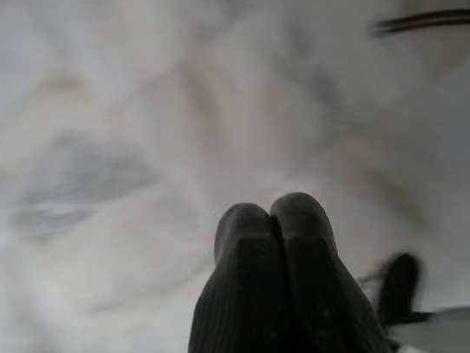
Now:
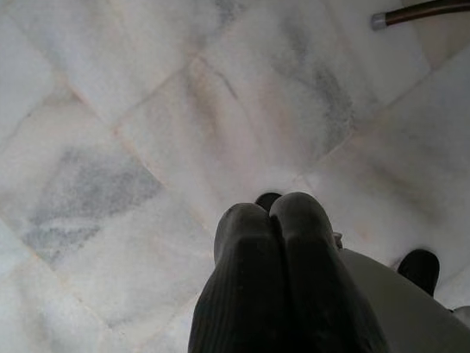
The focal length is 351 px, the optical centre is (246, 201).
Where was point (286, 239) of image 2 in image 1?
on the gripper
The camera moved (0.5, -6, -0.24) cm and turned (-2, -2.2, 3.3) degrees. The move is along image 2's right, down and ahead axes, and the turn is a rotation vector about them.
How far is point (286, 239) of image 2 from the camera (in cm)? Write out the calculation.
Match in image 1: it moves with the camera, so can't triangulate
Estimated depth ≈ 7.4 cm
